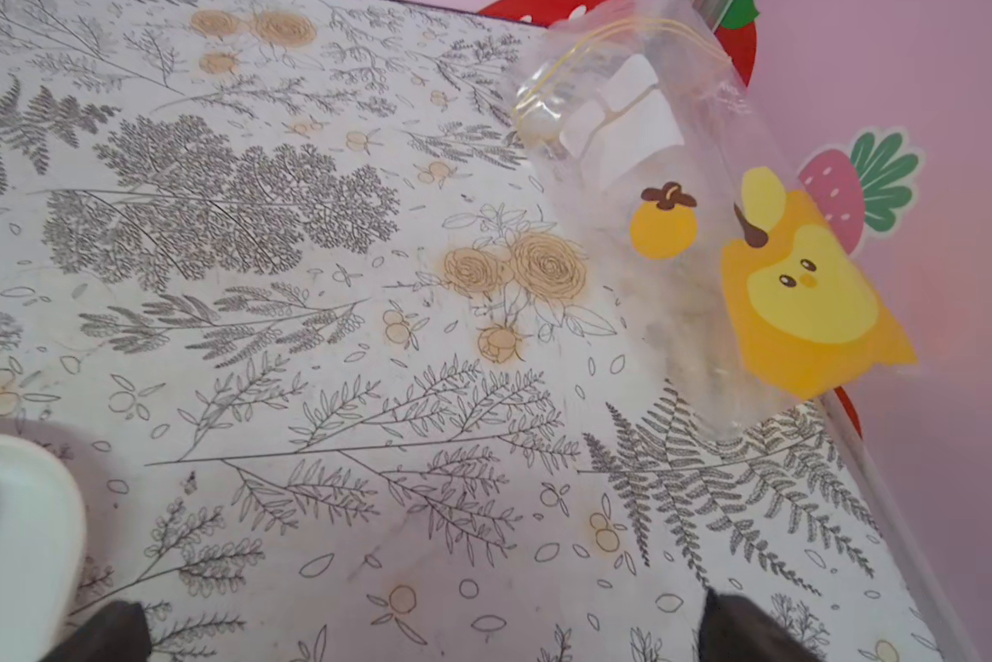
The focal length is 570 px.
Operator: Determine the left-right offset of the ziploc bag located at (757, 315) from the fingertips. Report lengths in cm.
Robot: Right 14 centimeters
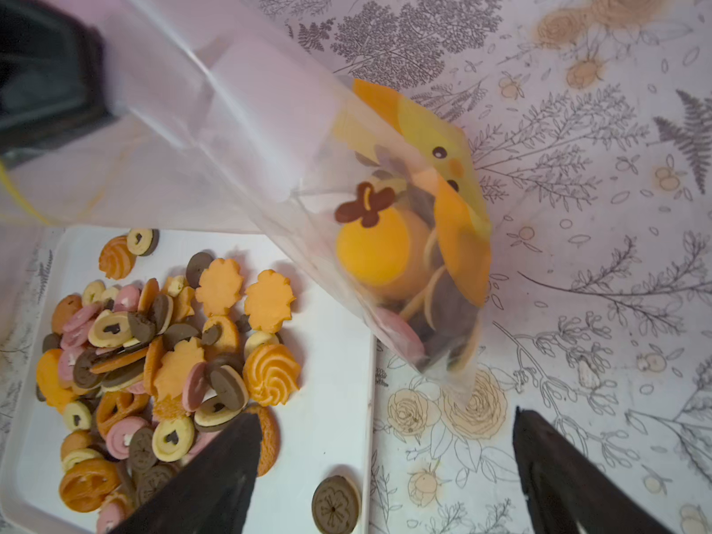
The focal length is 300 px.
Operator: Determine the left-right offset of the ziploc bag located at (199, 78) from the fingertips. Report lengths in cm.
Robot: Left 4 centimeters
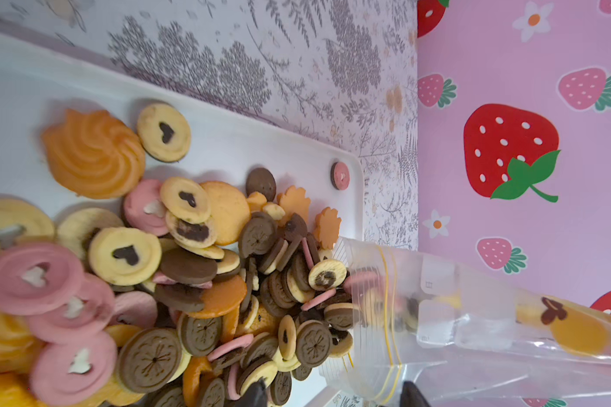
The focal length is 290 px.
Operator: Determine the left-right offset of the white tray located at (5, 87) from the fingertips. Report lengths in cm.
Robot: Left 14 centimeters
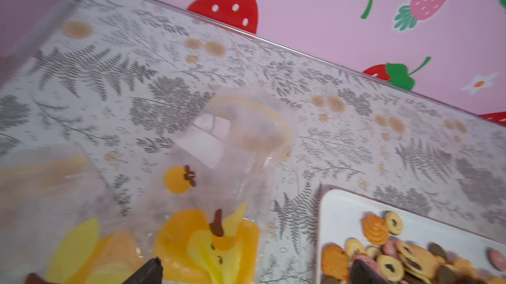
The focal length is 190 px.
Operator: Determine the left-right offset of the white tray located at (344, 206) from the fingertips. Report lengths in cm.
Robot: Right 13 centimeters
